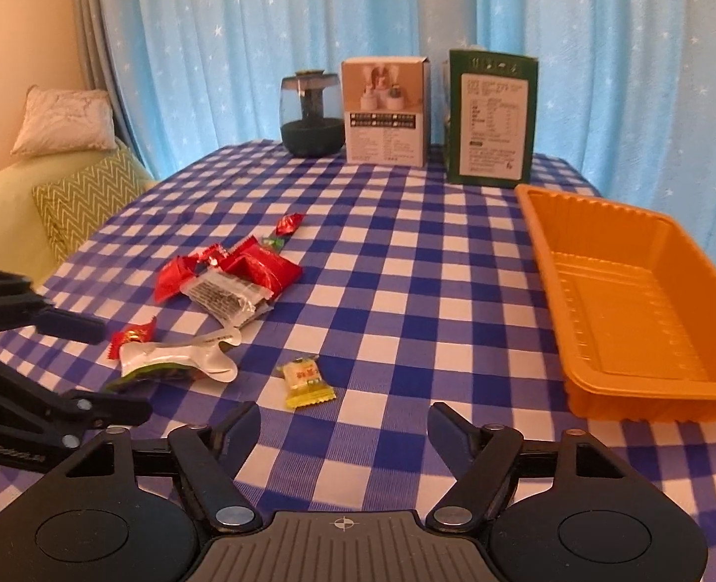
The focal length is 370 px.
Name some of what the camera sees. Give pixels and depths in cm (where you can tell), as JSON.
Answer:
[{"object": "beige box", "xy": [384, 110], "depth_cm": 55.0}, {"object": "dark glass jar", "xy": [310, 113]}, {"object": "empty orange tray", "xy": [638, 299], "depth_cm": 29.8}, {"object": "dark bar", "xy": [228, 294], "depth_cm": 29.7}, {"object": "green box", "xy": [491, 118], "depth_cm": 45.1}, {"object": "yellow candy", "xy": [307, 381], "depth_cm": 23.2}]

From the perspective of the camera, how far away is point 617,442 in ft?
0.603

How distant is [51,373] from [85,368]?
0.044m

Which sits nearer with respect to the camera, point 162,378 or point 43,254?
point 162,378

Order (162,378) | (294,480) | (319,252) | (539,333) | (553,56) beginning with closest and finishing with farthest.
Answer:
(294,480) → (162,378) → (539,333) → (319,252) → (553,56)

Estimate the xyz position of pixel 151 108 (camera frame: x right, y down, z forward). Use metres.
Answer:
(-0.785, -0.730, 1.158)

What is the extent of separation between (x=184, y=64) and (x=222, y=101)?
0.819 ft

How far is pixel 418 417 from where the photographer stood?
0.218m

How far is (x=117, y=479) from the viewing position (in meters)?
0.056

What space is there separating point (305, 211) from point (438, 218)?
0.162 metres

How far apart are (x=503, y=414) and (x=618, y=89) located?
0.796 meters

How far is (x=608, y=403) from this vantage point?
180 millimetres

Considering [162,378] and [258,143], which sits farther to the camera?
[258,143]

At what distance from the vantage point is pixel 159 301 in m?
0.319

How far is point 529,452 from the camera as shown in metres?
0.078

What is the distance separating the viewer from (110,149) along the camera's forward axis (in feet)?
3.632

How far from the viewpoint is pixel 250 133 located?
105.4cm

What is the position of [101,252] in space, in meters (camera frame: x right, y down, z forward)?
(-0.350, -0.060, 0.421)
